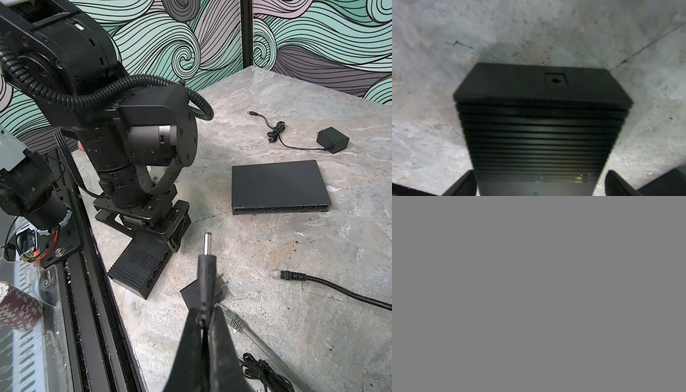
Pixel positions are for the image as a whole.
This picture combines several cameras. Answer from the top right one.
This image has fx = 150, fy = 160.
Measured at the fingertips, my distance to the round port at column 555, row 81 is 6 centimeters.
